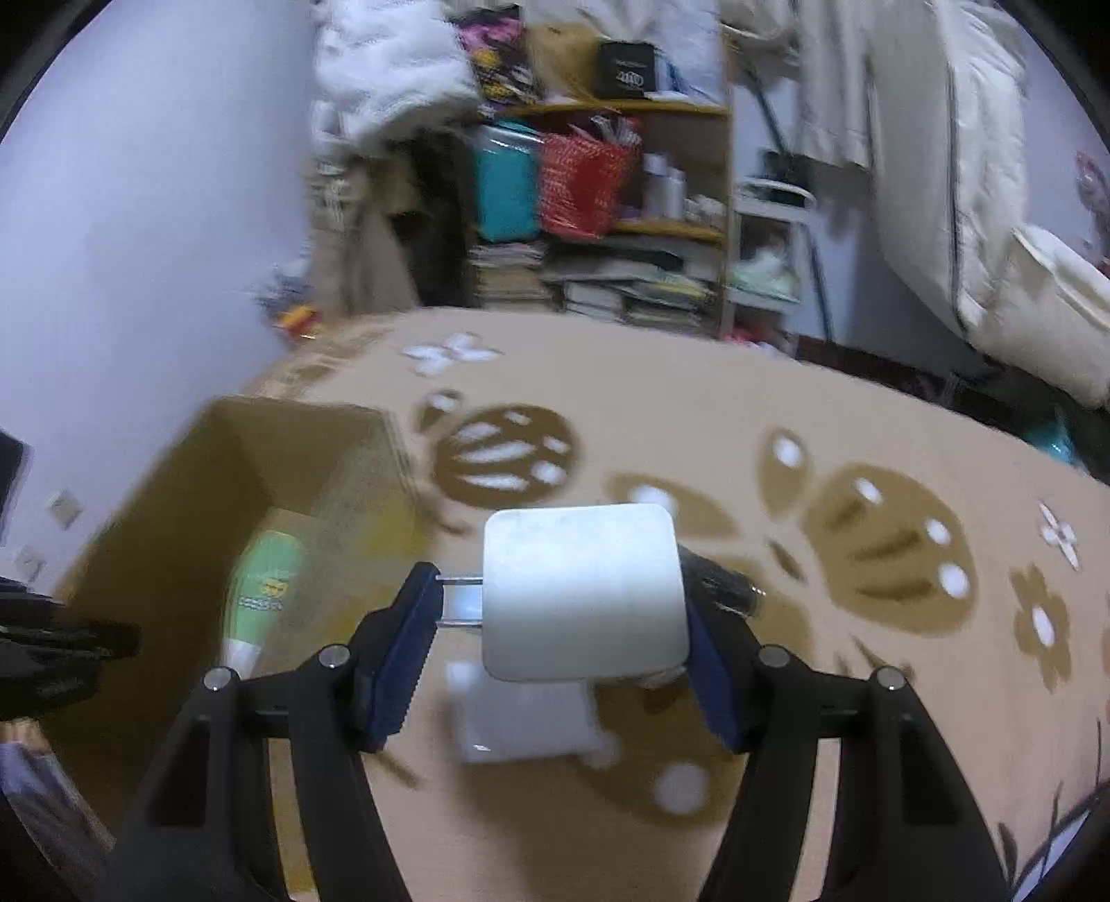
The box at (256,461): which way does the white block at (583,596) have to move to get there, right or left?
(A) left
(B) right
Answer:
(A) left
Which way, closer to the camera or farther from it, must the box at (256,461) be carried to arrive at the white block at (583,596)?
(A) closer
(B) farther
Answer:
(A) closer
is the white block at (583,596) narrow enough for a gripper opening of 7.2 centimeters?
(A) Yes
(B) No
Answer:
(A) Yes
